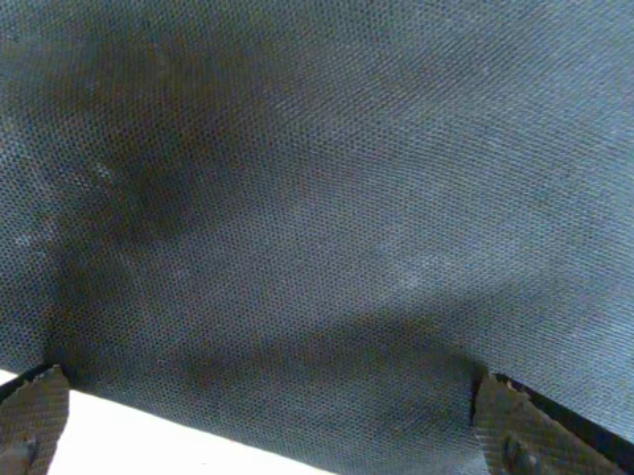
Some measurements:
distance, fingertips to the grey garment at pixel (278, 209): 4.1 centimeters
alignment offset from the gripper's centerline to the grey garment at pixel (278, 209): right 0.1 centimeters, up 3.5 centimeters
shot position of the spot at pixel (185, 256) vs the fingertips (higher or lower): higher
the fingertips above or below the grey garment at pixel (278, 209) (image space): below
